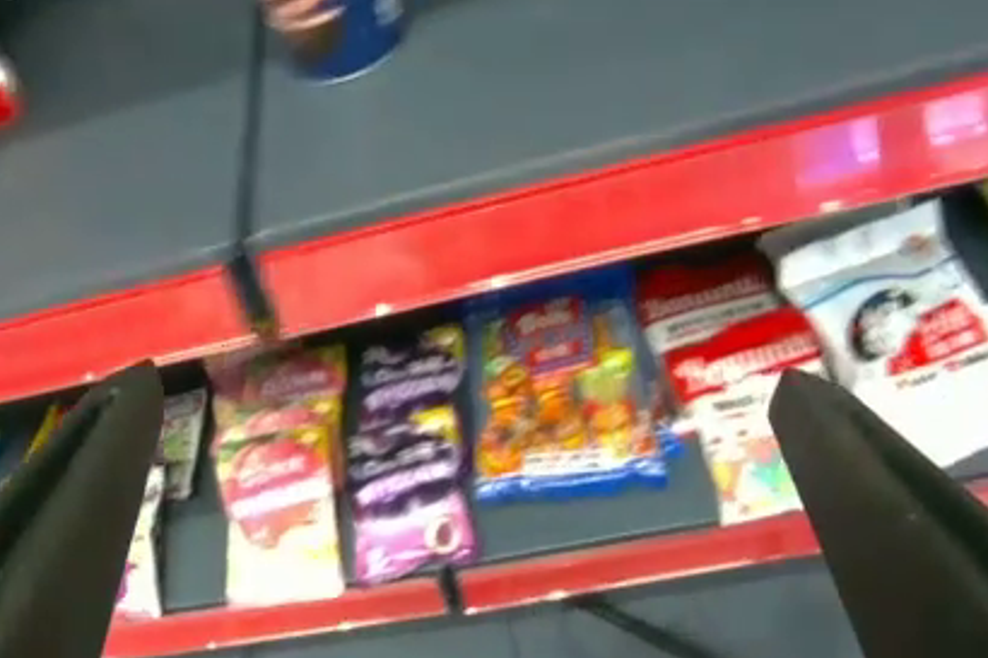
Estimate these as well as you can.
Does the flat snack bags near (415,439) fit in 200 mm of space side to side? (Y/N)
Y

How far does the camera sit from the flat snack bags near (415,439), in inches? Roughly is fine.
29 in

